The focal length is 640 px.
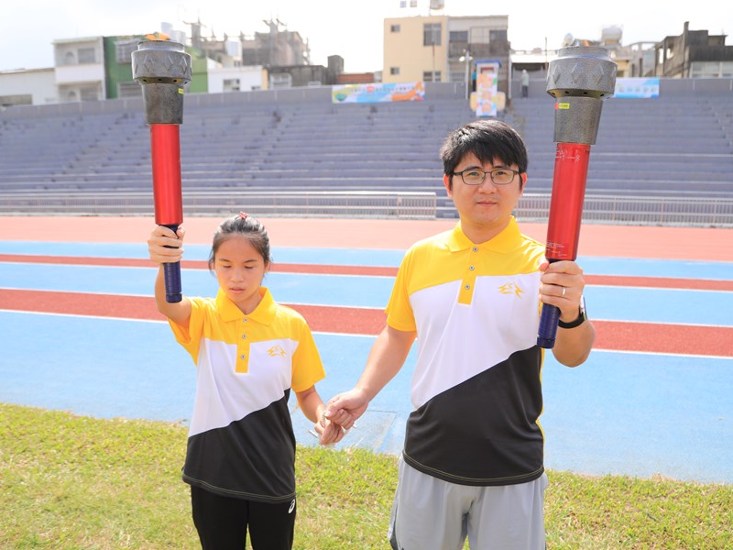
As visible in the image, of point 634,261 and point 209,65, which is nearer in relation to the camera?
point 634,261

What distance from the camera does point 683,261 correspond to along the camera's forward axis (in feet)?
42.3

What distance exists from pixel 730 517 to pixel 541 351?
6.47 feet

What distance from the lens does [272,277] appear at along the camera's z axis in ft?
37.8

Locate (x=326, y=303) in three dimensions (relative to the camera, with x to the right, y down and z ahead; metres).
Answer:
(-0.58, 0.42, 9.27)

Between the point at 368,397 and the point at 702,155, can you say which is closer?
the point at 368,397

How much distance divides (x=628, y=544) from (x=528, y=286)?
182cm

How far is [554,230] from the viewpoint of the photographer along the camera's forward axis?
1.70 meters

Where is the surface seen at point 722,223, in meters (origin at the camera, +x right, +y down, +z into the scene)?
(10.45, -1.52, 18.55)

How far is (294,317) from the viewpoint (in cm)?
272

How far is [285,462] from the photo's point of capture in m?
2.56

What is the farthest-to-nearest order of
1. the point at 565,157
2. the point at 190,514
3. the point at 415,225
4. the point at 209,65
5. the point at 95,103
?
the point at 209,65, the point at 95,103, the point at 415,225, the point at 190,514, the point at 565,157

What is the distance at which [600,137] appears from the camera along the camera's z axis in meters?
26.4

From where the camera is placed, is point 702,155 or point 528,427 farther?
point 702,155

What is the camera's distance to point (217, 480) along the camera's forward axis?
246 cm

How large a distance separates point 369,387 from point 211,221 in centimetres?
1969

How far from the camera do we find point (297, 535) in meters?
3.31

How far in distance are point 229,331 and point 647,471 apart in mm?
3085

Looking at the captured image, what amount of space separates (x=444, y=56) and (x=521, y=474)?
4873cm

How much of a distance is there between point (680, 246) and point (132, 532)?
48.2 ft

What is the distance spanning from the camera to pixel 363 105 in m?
31.7

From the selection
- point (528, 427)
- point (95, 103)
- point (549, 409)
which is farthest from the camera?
point (95, 103)

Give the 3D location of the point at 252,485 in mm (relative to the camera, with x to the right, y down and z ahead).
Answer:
(-437, 806, 2453)
